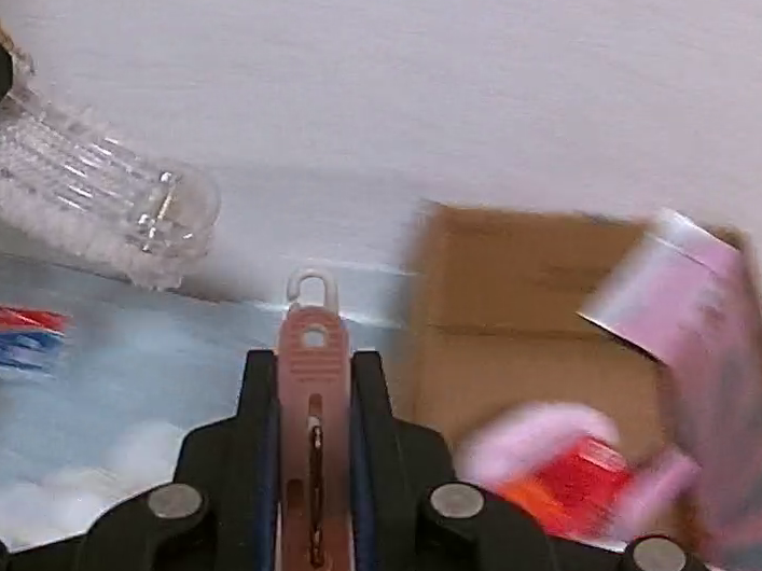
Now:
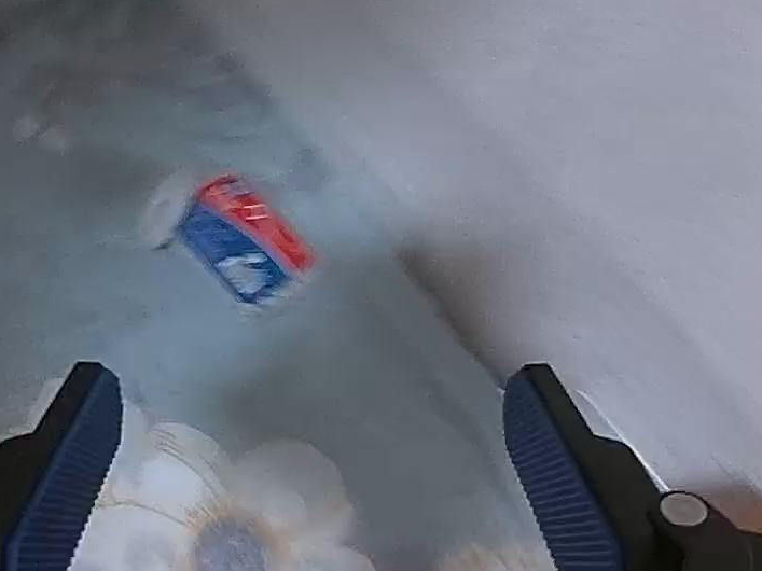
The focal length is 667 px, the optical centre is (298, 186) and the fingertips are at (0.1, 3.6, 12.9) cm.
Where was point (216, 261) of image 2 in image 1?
[10, 360]
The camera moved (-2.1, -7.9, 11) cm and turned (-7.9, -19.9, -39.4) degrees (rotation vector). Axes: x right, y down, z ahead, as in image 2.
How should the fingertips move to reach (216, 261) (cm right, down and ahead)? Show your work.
Match in image 1: (10, 360)
Lens distortion: large, but it has little effect on this depth
Without the rotation = (10, 360) rotated by (7.9, 19.9, 39.4) degrees = (233, 133)
Shift in y = 133 - 261 = -128 px
Pixels from centre = 133 - 186 = -53 px
Depth = (focal length · move down - pixels from centre · move ahead) / shift = (667 · (-7.9) - (-53) · 11) / (-128) = (-5269.3 - (-583)) / (-128) = -4686.3 / (-128) = 36.6 cm
Right of the camera = (x - centre x) · depth / focal length = (216 - 298) · 36.6 / 667 = -4.5 cm
Down from the camera = (y - centre y) · depth / focal length = (261 - 186) · 36.6 / 667 = 4.1 cm
From the fingertips = (right, down, depth) - fingertips = (-4.5, 4.1, 36.6) - (0.1, 3.6, 12.9) = (-4.6, 0.5, 23.7) cm
If I closed now, would that point be between the fingertips? no
